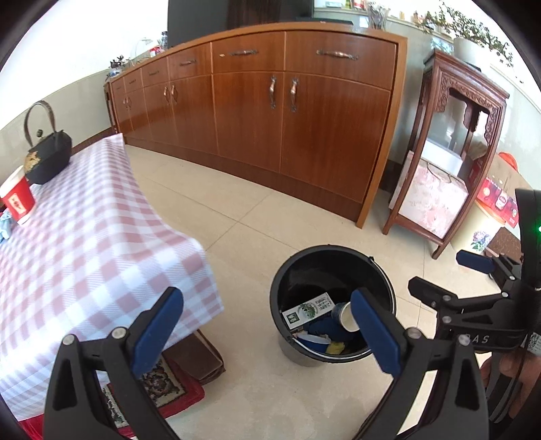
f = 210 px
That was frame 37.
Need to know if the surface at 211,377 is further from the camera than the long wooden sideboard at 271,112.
No

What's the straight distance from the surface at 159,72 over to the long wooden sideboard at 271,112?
84 centimetres

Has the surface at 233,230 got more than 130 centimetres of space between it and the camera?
No

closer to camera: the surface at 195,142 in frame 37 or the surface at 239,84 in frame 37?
The surface at 239,84 in frame 37

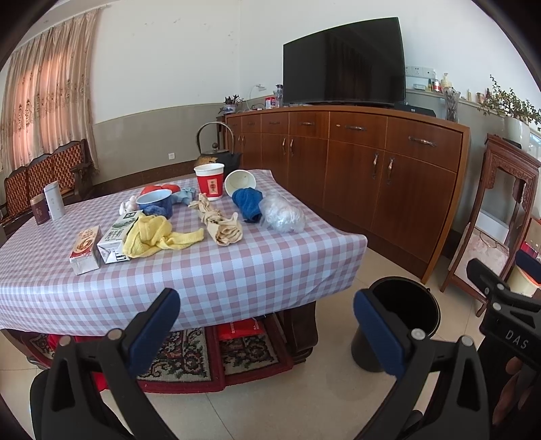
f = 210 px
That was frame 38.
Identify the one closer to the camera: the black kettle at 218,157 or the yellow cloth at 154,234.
The yellow cloth

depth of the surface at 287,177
154 centimetres

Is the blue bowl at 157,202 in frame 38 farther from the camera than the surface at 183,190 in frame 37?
No

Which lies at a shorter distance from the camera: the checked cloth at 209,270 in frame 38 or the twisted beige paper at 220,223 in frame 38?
The checked cloth

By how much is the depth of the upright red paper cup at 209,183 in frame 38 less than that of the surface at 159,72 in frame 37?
41 centimetres

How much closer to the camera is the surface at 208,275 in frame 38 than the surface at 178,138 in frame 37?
88 centimetres

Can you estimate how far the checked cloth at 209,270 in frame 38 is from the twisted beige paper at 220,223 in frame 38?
9 centimetres

